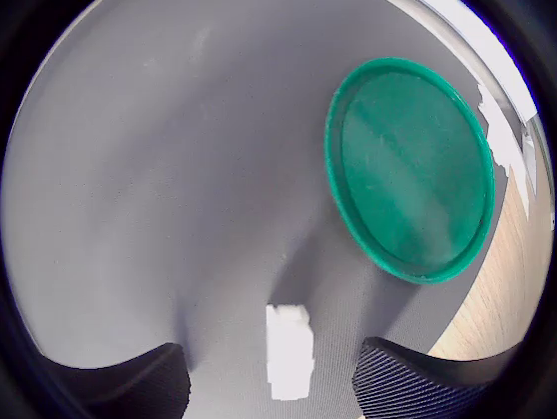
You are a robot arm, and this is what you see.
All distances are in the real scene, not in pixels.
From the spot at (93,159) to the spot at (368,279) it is four inches.
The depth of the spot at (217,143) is three inches.
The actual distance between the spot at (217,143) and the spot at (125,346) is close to three inches.
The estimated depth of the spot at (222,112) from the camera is three inches.
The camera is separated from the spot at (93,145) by three inches.
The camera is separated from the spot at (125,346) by three inches.
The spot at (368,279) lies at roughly three inches from the camera.
